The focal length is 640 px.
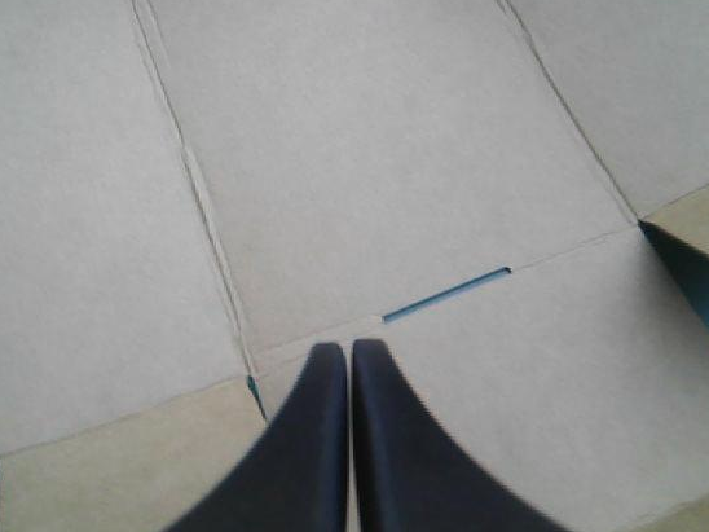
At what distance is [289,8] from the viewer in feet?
1.076

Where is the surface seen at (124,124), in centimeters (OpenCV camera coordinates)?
(-11.3, -7.0, 31.1)

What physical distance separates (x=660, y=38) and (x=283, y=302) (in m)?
0.225

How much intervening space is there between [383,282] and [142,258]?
10.9 centimetres

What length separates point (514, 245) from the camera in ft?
0.932

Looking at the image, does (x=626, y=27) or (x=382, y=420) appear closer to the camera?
(x=382, y=420)

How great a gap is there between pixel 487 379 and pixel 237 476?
0.663ft

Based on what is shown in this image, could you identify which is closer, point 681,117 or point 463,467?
point 463,467

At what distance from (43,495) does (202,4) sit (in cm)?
24.4

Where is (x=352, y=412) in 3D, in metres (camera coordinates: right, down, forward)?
(0.000, 0.023, 0.102)

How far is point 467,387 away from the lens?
0.872 feet

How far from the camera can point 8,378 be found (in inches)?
10.81

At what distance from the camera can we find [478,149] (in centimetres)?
30.0

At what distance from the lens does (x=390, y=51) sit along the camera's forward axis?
318 millimetres

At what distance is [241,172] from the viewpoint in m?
0.301

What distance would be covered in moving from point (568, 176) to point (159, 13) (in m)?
0.224

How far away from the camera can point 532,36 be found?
318 mm

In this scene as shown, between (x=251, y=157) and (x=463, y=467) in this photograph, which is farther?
(x=251, y=157)

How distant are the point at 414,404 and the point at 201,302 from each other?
0.203 metres

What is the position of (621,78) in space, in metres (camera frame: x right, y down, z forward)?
(0.129, -0.091, 0.309)

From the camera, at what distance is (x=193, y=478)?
10.16 inches
